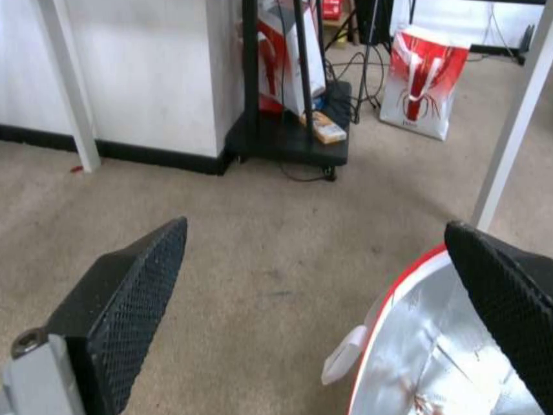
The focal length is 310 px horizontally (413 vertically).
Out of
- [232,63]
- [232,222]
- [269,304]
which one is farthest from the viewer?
[232,63]

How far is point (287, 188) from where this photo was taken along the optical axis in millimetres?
1011

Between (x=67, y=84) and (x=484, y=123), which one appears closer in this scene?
(x=67, y=84)

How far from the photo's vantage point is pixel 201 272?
747 millimetres

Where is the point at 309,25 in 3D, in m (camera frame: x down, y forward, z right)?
(-0.459, 1.057, 0.111)

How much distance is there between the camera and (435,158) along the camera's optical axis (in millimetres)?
1186

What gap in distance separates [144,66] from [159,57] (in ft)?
0.196

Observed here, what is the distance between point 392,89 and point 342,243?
748 millimetres

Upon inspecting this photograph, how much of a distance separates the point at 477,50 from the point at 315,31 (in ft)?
6.957

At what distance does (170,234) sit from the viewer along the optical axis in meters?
0.103

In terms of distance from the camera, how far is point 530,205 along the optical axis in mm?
980

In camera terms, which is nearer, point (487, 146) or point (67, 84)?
point (67, 84)

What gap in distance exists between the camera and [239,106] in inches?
47.07

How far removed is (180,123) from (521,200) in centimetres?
113.1

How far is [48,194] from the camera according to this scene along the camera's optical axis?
959mm

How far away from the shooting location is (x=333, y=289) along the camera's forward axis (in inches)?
28.32

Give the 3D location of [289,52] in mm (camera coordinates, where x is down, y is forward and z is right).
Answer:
(-365, 991, 40)

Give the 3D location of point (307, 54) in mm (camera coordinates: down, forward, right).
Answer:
(-387, 1063, 107)

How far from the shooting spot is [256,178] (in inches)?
41.09

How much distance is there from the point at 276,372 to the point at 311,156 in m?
0.578

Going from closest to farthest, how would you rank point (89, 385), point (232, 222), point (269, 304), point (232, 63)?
point (89, 385)
point (269, 304)
point (232, 222)
point (232, 63)

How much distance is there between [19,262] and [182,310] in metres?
0.429

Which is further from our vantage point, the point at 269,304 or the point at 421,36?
the point at 421,36
